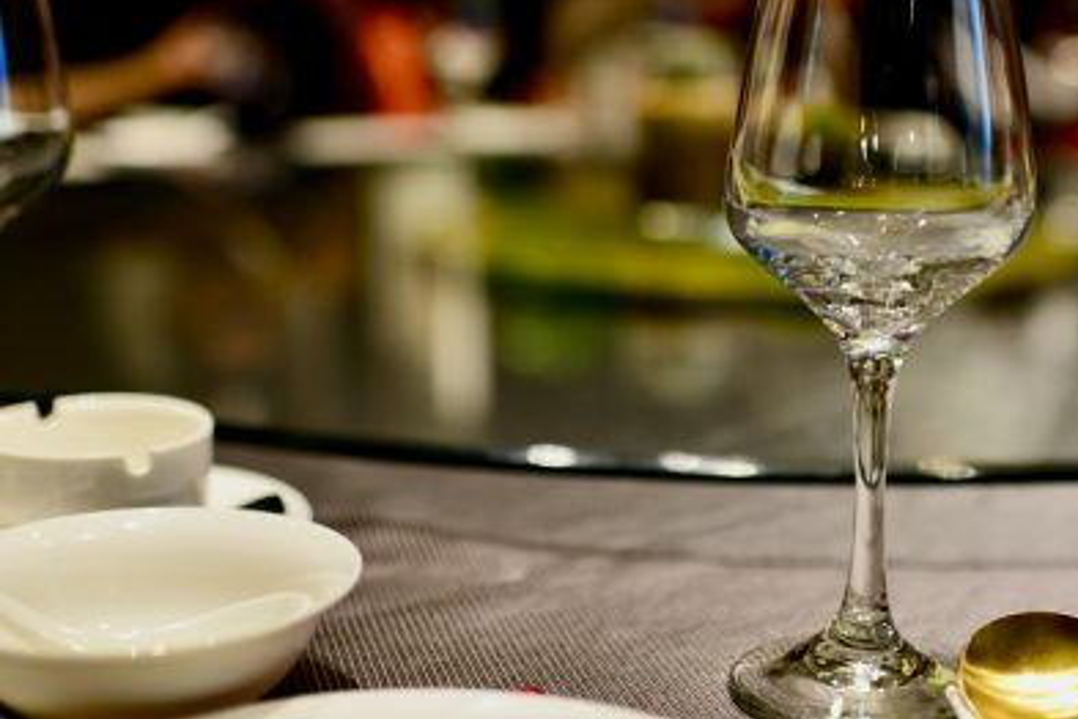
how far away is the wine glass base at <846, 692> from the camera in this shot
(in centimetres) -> 65 centimetres
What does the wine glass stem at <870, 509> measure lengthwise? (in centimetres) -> 8 centimetres
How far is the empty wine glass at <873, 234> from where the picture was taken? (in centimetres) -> 67 centimetres
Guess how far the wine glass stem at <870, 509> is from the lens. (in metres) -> 0.66 metres
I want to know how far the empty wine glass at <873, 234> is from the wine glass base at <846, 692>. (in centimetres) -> 12 centimetres
